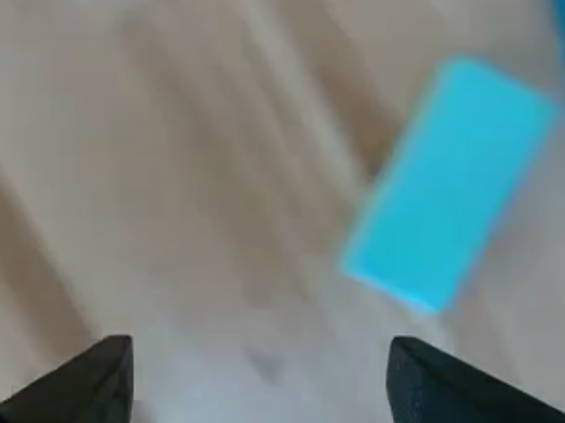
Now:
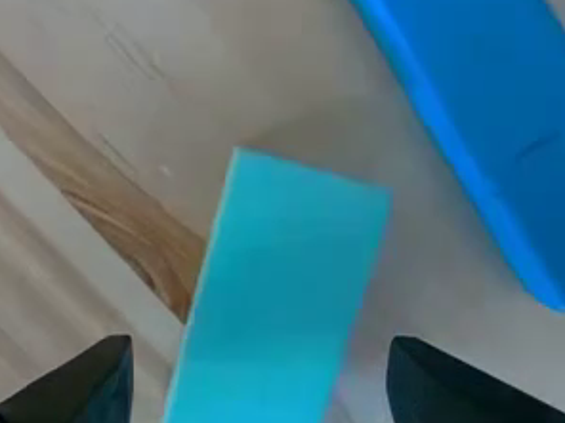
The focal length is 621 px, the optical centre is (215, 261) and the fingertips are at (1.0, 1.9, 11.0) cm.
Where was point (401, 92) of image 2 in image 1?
[564, 42]
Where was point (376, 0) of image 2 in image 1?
out of view
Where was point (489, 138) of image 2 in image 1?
out of view
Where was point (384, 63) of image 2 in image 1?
[554, 22]
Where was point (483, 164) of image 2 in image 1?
out of view
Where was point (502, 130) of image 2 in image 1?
out of view
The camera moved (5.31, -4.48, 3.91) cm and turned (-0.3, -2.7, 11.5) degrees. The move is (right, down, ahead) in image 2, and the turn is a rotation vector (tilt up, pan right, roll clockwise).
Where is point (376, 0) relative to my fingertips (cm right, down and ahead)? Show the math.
Match in image 1: out of view, so can't triangulate
Estimated depth ≈ 10.1 cm
Right of the camera = (x - centre x) * depth / focal length = (376 - 215) * 10.1 / 621 = 2.6 cm
Down from the camera = (y - centre y) * depth / focal length = (0 - 261) * 10.1 / 621 = -4.2 cm
Offset = (right, down, depth) - fingertips = (2.6, -4.2, 10.1) - (1.0, 1.9, 11.0) = (1.6, -6.1, -0.9) cm
Between the fingers? no
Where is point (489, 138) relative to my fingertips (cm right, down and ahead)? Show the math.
Match in image 1: out of view, so can't triangulate
Estimated depth ≈ 10.5 cm
Right of the camera = (x - centre x) * depth / focal length = (489 - 215) * 10.5 / 621 = 4.6 cm
Down from the camera = (y - centre y) * depth / focal length = (138 - 261) * 10.5 / 621 = -2.1 cm
Offset = (right, down, depth) - fingertips = (4.6, -2.1, 10.5) - (1.0, 1.9, 11.0) = (3.6, -4.0, -0.5) cm
Between the fingers? no
